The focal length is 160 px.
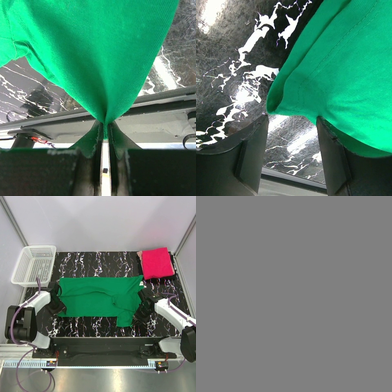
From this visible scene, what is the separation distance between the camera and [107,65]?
0.464 feet

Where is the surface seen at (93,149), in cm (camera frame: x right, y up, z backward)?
(-0.2, -2.5, -7.7)

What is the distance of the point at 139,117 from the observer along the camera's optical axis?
0.838ft

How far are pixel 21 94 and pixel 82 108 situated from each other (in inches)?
4.44

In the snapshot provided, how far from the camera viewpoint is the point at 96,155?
0.086 m

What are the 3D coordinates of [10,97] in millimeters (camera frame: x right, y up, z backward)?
(-169, 0, -318)

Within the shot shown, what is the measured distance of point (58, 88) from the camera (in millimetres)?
242

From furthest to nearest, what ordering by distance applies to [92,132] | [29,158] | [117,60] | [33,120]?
1. [33,120]
2. [117,60]
3. [92,132]
4. [29,158]

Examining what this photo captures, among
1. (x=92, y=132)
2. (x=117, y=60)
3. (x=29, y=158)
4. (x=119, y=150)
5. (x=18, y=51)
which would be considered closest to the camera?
(x=29, y=158)

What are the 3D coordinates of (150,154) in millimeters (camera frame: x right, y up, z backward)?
(11, -12, -33)

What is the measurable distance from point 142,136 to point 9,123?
413mm

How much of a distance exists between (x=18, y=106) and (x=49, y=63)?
22.9 centimetres

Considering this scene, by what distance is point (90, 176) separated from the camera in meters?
0.061

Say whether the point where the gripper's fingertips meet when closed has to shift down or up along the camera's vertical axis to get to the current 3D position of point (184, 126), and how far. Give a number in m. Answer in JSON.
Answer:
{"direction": "down", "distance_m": 0.023}

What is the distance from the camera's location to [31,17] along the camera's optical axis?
136 millimetres

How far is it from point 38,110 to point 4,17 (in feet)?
0.718

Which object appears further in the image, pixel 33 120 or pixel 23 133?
pixel 23 133

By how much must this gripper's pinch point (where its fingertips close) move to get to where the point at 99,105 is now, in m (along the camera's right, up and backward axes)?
(-0.006, 0.015, 0.013)

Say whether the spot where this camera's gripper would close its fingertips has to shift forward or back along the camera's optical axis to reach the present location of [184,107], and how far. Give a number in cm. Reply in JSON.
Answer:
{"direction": "forward", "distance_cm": 5.7}

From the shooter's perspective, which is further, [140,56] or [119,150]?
[140,56]

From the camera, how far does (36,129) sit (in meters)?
0.477

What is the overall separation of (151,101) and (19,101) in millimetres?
253

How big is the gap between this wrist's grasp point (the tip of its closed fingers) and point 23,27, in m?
0.114

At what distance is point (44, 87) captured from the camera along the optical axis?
0.250 meters

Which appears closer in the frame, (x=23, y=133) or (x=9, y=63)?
(x=9, y=63)

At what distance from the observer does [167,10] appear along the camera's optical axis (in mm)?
106

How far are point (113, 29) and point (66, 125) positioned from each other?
296 mm
